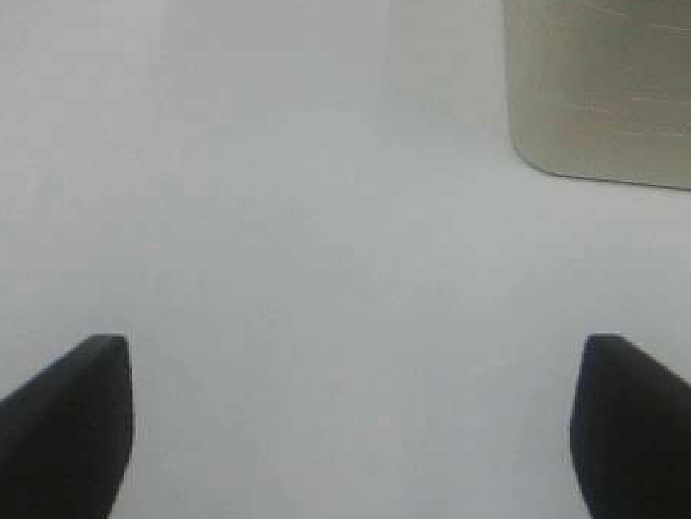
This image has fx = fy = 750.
Question: In this picture, how far from the camera is point (x=100, y=515), in cm? Return JSON.
Answer: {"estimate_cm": 11.1}

Question: What depth does the camera see point (x=198, y=217) at, in cm? Return JSON.
Answer: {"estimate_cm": 45.2}

Question: Which is more close to camera, point (x=684, y=276) or the beige bin @ (x=656, y=56)? Return JSON.
Answer: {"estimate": "beige bin @ (x=656, y=56)"}

